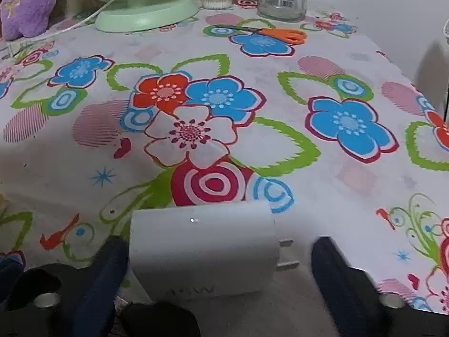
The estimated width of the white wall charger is 6 cm.
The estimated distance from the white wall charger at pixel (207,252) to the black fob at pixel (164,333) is 5 cm.
